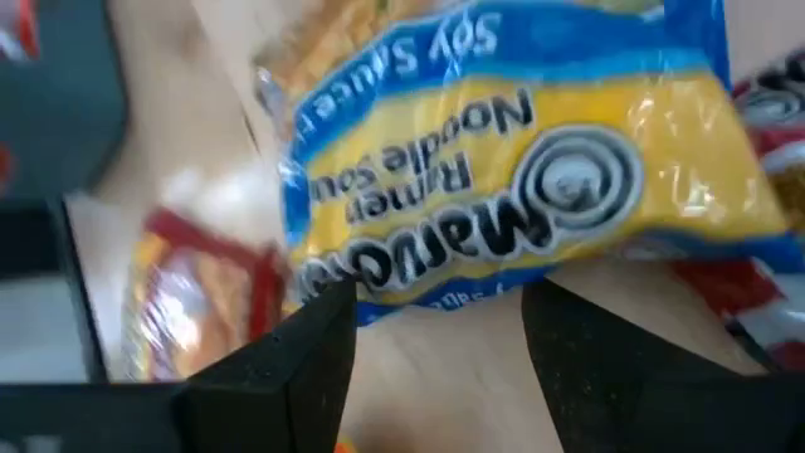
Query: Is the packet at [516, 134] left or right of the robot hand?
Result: Right.
